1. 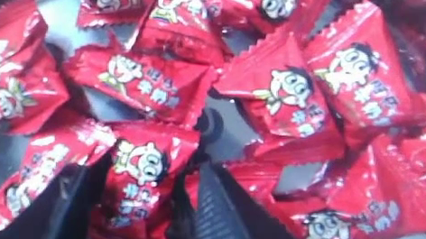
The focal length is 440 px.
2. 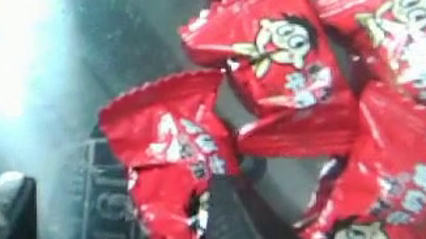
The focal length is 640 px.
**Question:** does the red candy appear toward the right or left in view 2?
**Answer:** Right

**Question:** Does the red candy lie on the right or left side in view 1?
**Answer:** Left

